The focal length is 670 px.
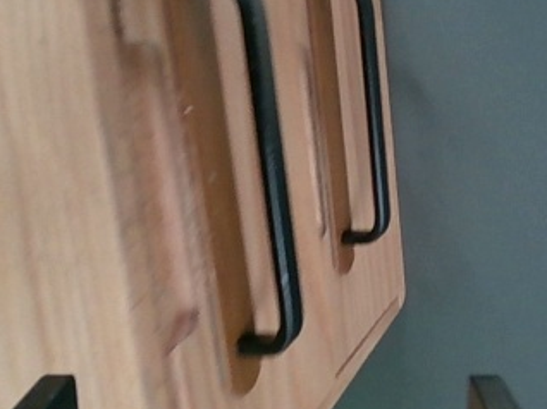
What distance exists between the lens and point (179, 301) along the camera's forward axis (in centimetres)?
26.5

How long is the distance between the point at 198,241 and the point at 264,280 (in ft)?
0.200

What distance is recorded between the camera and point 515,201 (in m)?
0.503

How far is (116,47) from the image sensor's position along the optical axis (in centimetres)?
23.2

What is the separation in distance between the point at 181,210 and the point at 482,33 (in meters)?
0.317

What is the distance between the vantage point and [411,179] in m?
0.539

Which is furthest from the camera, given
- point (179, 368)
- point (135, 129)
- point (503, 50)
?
point (503, 50)

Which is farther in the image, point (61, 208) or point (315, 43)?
point (315, 43)

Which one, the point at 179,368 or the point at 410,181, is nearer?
the point at 179,368

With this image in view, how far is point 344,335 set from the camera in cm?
43.6

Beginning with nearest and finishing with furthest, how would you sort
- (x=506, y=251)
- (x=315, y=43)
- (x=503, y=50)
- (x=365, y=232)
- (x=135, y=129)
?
(x=135, y=129), (x=315, y=43), (x=365, y=232), (x=503, y=50), (x=506, y=251)

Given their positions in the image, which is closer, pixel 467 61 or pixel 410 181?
pixel 467 61

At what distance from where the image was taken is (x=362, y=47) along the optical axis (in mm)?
402

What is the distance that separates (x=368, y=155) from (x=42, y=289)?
0.847ft

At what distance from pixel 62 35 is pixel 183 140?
6.3 centimetres

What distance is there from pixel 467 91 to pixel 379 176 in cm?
13.3

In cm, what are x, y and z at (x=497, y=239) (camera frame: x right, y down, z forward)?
(17.8, 2.8, 51.8)

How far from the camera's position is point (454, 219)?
0.530 meters

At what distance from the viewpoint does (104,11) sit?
0.744ft

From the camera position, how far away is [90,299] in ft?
0.822

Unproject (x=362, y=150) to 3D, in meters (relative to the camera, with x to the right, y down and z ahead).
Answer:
(0.061, -0.037, 0.451)

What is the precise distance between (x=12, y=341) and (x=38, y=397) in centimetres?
15.6

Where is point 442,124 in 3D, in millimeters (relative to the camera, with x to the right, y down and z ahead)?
(134, -63, 514)
